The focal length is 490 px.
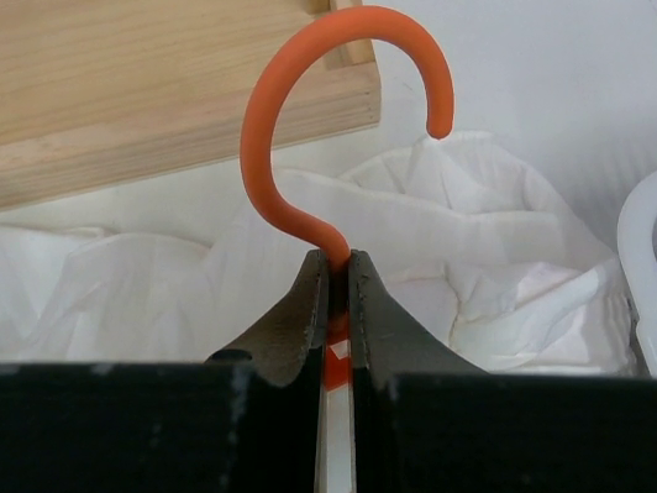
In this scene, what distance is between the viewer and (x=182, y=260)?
12.53 inches

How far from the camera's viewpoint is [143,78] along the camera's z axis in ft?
1.190

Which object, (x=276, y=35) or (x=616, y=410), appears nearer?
(x=616, y=410)

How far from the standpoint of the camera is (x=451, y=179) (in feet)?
1.047

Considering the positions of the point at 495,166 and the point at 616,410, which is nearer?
the point at 616,410

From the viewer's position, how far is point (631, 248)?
19.4cm

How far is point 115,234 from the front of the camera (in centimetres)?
33.3

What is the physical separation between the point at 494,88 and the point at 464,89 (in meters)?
0.022

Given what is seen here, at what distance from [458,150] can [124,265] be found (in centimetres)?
23.1

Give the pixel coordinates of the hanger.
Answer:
[255, 141]

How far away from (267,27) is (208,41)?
4.6 centimetres

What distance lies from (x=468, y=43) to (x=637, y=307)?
0.239 meters

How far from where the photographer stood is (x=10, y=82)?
37.2cm

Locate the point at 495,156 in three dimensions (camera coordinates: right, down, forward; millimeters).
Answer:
(112, -62, 326)

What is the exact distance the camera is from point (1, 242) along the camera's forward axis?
326mm

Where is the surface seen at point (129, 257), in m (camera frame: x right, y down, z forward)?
(-0.129, 0.006, 0.319)

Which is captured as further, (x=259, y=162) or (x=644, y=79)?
(x=644, y=79)

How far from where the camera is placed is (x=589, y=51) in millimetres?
347
